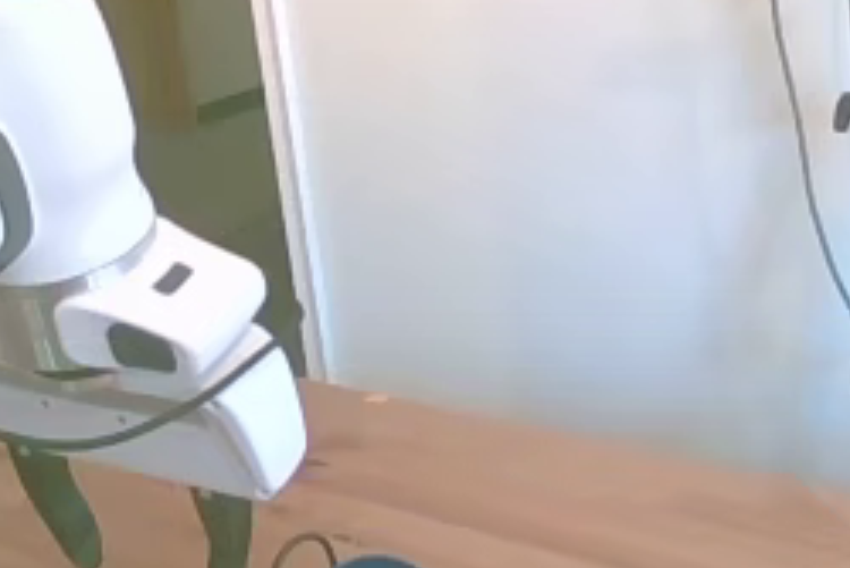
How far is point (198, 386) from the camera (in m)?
0.58
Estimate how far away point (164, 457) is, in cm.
63.3
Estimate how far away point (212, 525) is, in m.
0.66
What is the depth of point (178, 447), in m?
0.62
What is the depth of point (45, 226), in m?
0.56
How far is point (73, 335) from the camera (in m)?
0.58
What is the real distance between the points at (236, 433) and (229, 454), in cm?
2.0
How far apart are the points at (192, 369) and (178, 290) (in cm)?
3.7
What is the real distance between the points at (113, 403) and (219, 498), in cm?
6.9
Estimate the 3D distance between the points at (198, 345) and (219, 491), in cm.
10.5
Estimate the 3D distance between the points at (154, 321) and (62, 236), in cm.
5.3
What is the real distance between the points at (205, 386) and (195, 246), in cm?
6.8
